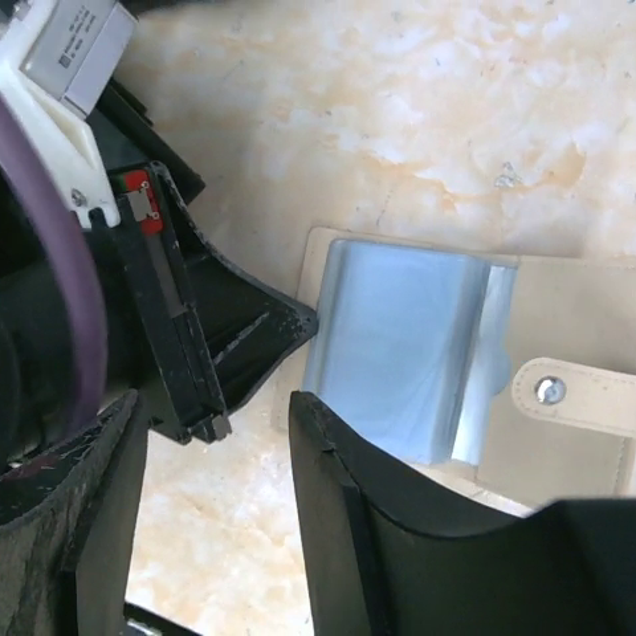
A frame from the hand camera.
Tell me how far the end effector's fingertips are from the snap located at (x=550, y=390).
about 7.3 inches
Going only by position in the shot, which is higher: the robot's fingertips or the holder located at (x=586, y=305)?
the holder located at (x=586, y=305)
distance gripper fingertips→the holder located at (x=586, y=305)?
about 7.8 inches
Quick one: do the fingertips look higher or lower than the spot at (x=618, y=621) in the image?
higher
